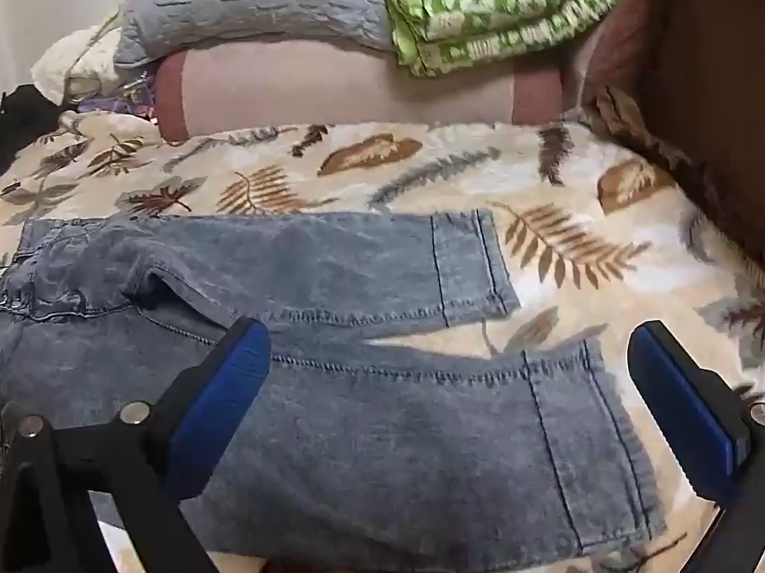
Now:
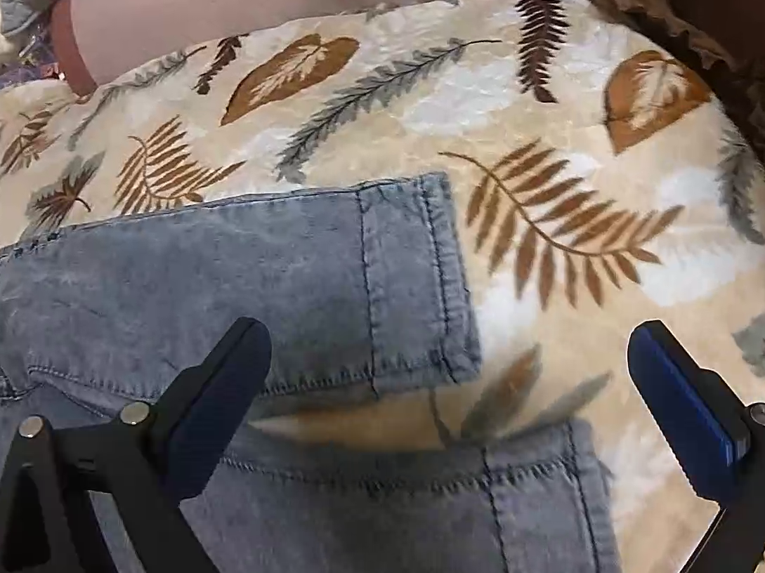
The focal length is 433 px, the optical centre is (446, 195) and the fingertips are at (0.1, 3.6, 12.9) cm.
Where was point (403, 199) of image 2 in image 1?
[464, 221]
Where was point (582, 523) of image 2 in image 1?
[599, 401]
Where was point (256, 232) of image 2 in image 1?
[355, 232]
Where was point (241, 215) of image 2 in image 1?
[343, 222]
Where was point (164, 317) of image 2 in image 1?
[270, 278]
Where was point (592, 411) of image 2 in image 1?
[599, 338]
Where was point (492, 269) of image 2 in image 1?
[522, 266]
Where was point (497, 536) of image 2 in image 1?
[535, 410]
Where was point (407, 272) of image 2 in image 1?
[466, 261]
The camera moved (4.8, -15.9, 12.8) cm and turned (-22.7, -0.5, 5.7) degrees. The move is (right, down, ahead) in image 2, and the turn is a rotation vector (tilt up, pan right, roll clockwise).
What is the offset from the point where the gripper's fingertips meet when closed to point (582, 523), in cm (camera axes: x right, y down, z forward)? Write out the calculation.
Same point in image 1: (599, 401)
Lens distortion: too large to triangulate
Depth ≈ 18.1 cm
Right of the camera ≈ 7.6 cm
Down from the camera ≈ 18.3 cm
Offset = (right, down, depth) - fingertips = (7.6, 18.3, 18.1) - (0.1, 3.6, 12.9) = (7.5, 14.7, 5.2) cm
Between the fingers? no
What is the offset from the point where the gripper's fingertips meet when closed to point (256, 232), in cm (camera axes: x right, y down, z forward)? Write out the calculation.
Same point in image 1: (355, 232)
Lens distortion: small
Without the rotation = (355, 232) rotated by (22.7, 0.5, -5.7) degrees = (351, 66)
Shift in y = 66 - 232 = -166 px
Pixels from centre = 66 - 195 = -129 px
Depth = (focal length · move down - pixels from centre · move ahead) / shift = (433 · (-15.9) - (-129) · 12.8) / (-166) = (-6884.7 - (-1651.2)) / (-166) = -5233.5 / (-166) = 31.5 cm
Right of the camera ≈ -14.8 cm
Down from the camera ≈ 2.9 cm
Offset = (right, down, depth) - fingertips = (-14.8, 2.9, 31.5) - (0.1, 3.6, 12.9) = (-14.9, -0.7, 18.6) cm
Between the fingers? no
